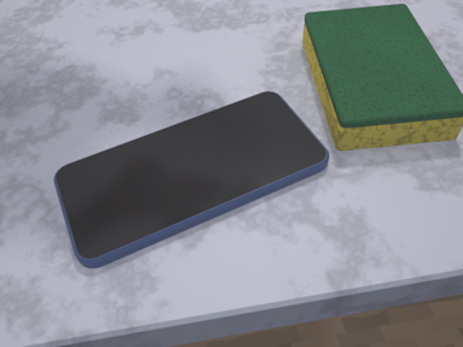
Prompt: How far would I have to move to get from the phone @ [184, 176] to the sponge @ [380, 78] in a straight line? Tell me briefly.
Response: It's about 128 mm.

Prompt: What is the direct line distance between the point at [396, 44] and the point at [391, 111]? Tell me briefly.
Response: ~63 mm

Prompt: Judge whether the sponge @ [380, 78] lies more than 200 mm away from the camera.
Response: yes

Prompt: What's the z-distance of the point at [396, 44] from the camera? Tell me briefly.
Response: Maybe 277 mm.

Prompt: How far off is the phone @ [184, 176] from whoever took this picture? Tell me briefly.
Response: Looks like 240 mm.

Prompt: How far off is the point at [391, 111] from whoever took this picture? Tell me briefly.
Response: About 239 mm.

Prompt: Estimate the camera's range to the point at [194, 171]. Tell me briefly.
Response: It's roughly 242 mm from the lens.

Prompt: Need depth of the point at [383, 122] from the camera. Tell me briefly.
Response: Roughly 238 mm from the viewpoint.

